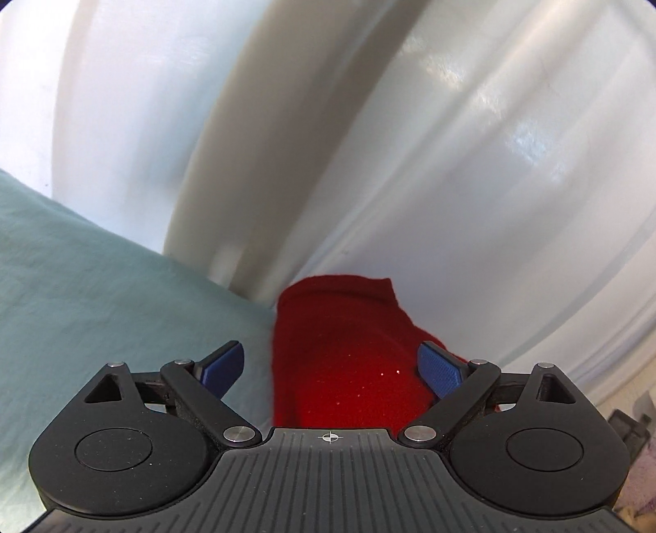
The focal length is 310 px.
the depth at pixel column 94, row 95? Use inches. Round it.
9 in
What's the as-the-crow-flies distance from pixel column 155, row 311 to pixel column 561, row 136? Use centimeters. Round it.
43 cm
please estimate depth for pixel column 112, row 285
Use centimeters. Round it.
25 cm
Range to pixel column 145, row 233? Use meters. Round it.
0.34 m
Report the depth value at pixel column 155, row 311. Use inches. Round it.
10 in
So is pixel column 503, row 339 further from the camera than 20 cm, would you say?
yes
